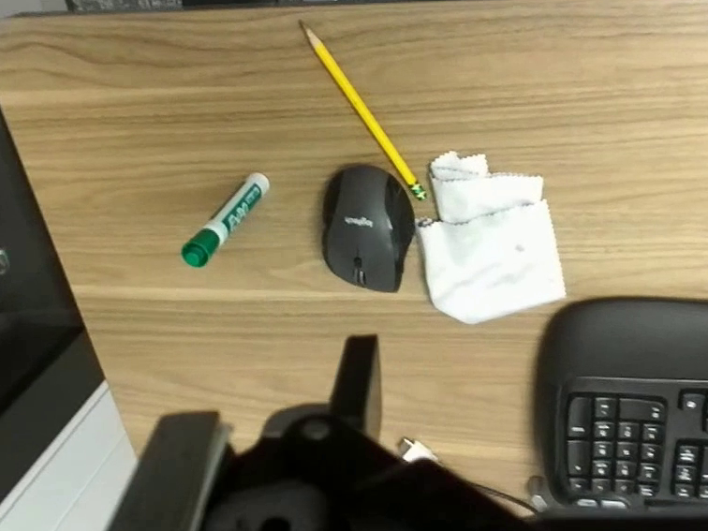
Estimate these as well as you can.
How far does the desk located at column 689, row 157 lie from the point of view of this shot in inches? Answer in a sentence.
In this image, the depth of the desk located at column 689, row 157 is roughly 17.5 in.
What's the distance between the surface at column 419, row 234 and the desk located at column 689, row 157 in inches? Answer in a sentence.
Going straight from the surface at column 419, row 234 to the desk located at column 689, row 157 covers 7.9 in.
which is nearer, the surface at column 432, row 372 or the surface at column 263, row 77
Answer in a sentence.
Looking at the surface at column 432, row 372 and the surface at column 263, row 77, the camera sits closer to the surface at column 263, row 77.
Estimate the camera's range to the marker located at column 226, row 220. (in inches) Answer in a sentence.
From the viewpoint of this photo, the marker located at column 226, row 220 is 18.7 in away.
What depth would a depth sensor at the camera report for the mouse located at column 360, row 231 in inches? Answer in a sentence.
In this image, the depth of the mouse located at column 360, row 231 is roughly 19.5 in.
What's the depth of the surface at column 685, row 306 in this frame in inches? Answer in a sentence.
The camera sees the surface at column 685, row 306 at a depth of 19.0 in.
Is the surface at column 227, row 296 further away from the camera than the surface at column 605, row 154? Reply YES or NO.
YES
